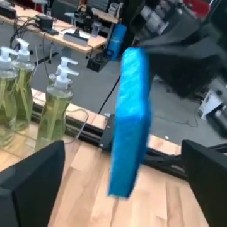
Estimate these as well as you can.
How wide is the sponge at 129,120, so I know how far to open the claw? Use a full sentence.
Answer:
The estimated width of the sponge at 129,120 is 17 mm.
